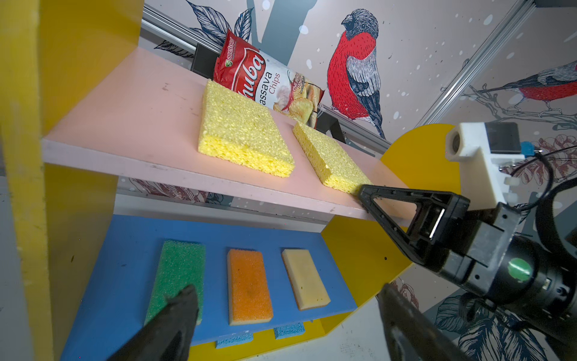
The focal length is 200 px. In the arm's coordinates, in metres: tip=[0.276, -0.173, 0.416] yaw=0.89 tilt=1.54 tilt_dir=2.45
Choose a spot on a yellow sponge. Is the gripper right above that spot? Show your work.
Yellow sponge: at (339, 173)
Spot straight below the gripper: (284, 294)
Gap right in the picture ≈ 0.054 m
Gap up in the picture ≈ 0.129 m
Picture right, in the arm's axes = (cos(yaw), sin(yaw)) = (cos(0.89), sin(0.89)) = (0.629, 0.777)
Picture up, in the arm's axes = (-sin(yaw), cos(yaw)) = (-0.777, 0.629)
Move = gap right × picture right + gap up × picture up = 0.054 × (0.629, 0.777) + 0.129 × (-0.777, 0.629) = (-0.066, 0.123) m
Goal = tip + move = (0.276, -0.173) + (-0.066, 0.123) = (0.210, -0.050) m
Distance to move = √((-0.066)² + 0.123²) = 0.140 m
Lined up (within 0.02 m)? 0.140 ≥ 0.02, so no
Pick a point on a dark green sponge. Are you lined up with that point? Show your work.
Dark green sponge: at (183, 256)
Spot straight below the gripper: (284, 294)
Gap right in the picture ≈ -0.063 m
Gap up in the picture ≈ 0.179 m
Picture right, in the arm's axes = (cos(yaw), sin(yaw)) = (cos(0.89), sin(0.89)) = (0.629, 0.777)
Picture up, in the arm's axes = (-sin(yaw), cos(yaw)) = (-0.777, 0.629)
Move = gap right × picture right + gap up × picture up = -0.063 × (0.629, 0.777) + 0.179 × (-0.777, 0.629) = (-0.179, 0.064) m
Goal = tip + move = (0.276, -0.173) + (-0.179, 0.064) = (0.097, -0.109) m
Distance to move = √((-0.179)² + 0.064²) = 0.190 m
Lined up (within 0.02 m)? 0.190 ≥ 0.02, so no
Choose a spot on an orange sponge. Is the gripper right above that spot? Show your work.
Orange sponge: at (249, 297)
Spot straight below the gripper: (284, 294)
Gap right in the picture ≈ 0.061 m, after correcting for the viewing angle (in raw pixels, the point is left of the landing spot)
Gap up in the picture ≈ 0.150 m
Picture right, in the arm's axes = (cos(yaw), sin(yaw)) = (cos(0.89), sin(0.89)) = (0.629, 0.777)
Picture up, in the arm's axes = (-sin(yaw), cos(yaw)) = (-0.777, 0.629)
Move = gap right × picture right + gap up × picture up = 0.061 × (0.629, 0.777) + 0.150 × (-0.777, 0.629) = (-0.078, 0.142) m
Goal = tip + move = (0.276, -0.173) + (-0.078, 0.142) = (0.198, -0.031) m
Distance to move = √((-0.078)² + 0.142²) = 0.162 m
Lined up (within 0.02 m)? 0.162 ≥ 0.02, so no
